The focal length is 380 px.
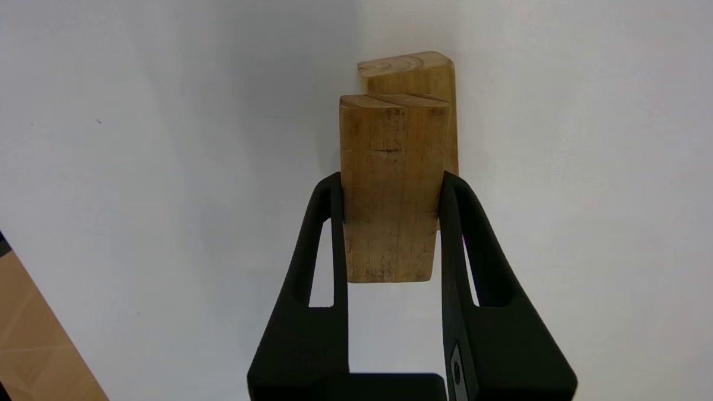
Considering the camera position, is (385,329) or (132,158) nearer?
(132,158)

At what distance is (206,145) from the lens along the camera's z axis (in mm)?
196

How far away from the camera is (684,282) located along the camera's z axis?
25.8 centimetres

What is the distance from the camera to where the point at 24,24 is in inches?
6.61

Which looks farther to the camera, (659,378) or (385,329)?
(659,378)

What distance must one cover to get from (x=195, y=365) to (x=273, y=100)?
0.19m

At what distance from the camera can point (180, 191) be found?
205 millimetres

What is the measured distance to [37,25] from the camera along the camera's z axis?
0.17 m

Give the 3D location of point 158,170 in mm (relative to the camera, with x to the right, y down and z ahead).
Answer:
(-104, -16, 200)

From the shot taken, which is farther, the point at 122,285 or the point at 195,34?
the point at 122,285

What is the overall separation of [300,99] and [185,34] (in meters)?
0.06

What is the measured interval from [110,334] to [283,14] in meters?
0.22

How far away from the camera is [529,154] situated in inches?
8.36

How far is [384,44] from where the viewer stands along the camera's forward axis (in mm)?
183

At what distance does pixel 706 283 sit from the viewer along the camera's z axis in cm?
25.9

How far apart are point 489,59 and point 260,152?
0.409ft

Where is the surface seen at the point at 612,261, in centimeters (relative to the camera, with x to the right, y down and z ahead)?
(16.5, 3.9, 24.7)
